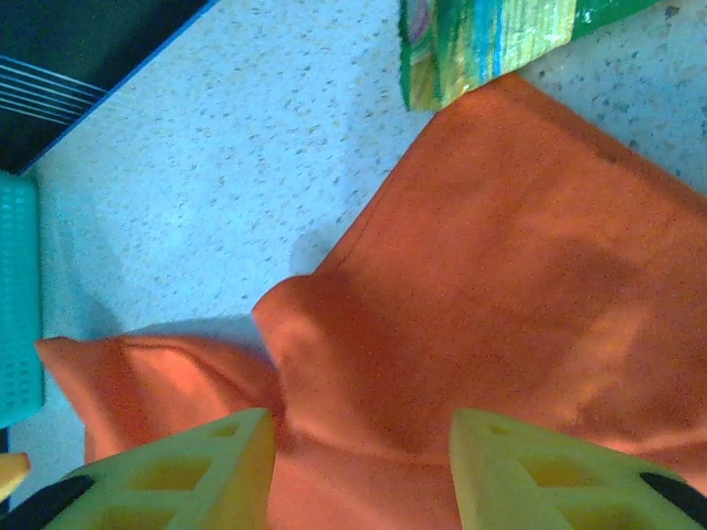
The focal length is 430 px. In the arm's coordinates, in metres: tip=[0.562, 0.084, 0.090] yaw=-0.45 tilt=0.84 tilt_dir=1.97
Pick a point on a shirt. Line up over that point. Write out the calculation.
Shirt: at (497, 288)
Spot straight below the gripper: (486, 381)
Offset right in the image ≈ 0.003 m
Offset up in the image ≈ 0.030 m
Image right, in the arm's axes = (cos(yaw), sin(yaw)) = (cos(-0.45), sin(-0.45)) = (0.900, -0.435)
Image up, in the arm's axes = (-sin(yaw), cos(yaw)) = (0.435, 0.900)
Move = offset right * image right + offset up * image up = 0.003 * (0.900, -0.435) + 0.030 * (0.435, 0.900) = (0.016, 0.026) m
Goal = tip + move = (0.562, 0.084) + (0.016, 0.026) = (0.578, 0.110) m
Length of the move = sqrt(0.016^2 + 0.026^2) = 0.031 m
Lined up already (within 0.02 m)? 0.031 >= 0.02, so no
